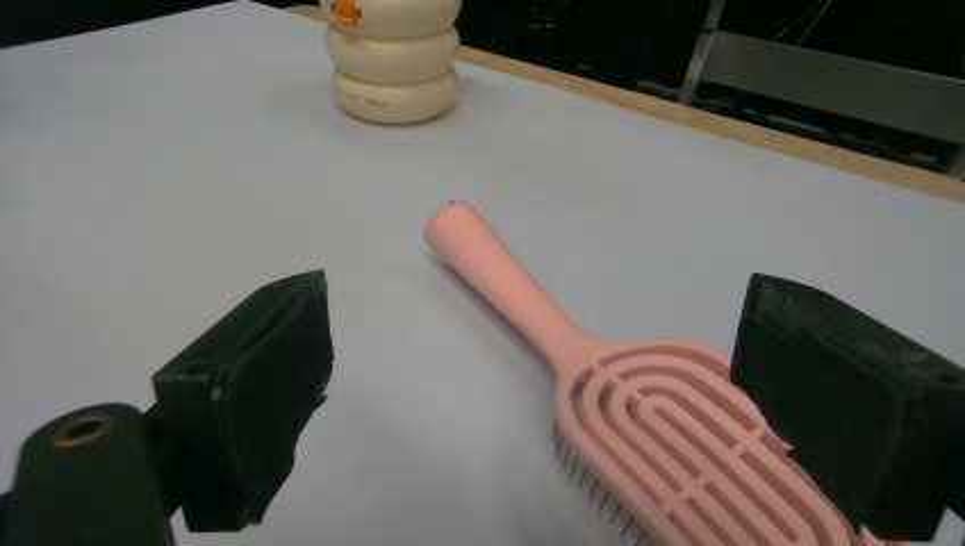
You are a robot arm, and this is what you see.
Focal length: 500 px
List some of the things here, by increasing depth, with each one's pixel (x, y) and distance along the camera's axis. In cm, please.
1. pink hair brush: [658, 428], 17.0 cm
2. cream ribbed bottle: [394, 60], 35.0 cm

